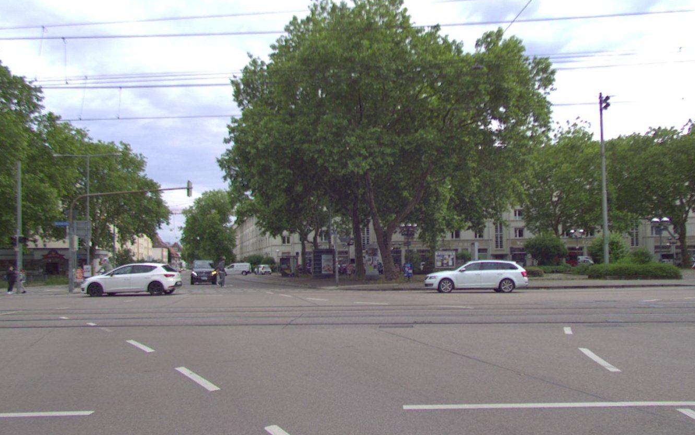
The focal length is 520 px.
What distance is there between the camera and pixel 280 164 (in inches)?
1398

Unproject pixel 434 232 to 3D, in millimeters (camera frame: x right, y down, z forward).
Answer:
(7542, 1309, 44924)

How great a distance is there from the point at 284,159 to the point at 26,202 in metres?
24.5

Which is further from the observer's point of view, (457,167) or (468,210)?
(468,210)

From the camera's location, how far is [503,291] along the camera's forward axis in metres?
22.8

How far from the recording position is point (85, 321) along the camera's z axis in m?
13.4

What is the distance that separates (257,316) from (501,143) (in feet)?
72.0

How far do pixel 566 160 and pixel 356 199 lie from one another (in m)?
32.1

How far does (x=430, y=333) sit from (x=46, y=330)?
8.61 m

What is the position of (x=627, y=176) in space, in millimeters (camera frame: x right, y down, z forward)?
(37109, -5273, 68812)

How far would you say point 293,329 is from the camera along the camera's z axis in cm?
1051

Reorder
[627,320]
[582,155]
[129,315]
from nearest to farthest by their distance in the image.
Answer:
1. [627,320]
2. [129,315]
3. [582,155]

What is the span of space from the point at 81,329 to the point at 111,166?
6083 centimetres

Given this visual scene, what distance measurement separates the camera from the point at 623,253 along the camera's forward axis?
38.2 metres

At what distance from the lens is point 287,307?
53.4 feet

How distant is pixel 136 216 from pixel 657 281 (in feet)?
204

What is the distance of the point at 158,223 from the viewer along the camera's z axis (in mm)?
68560

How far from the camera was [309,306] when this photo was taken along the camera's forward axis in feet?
54.7

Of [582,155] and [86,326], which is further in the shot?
[582,155]

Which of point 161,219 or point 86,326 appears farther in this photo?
point 161,219

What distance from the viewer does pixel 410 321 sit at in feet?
37.3

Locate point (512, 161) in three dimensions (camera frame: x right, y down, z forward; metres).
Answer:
(9.72, -3.19, 30.80)

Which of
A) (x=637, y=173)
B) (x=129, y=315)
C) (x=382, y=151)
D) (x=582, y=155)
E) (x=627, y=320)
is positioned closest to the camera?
(x=627, y=320)
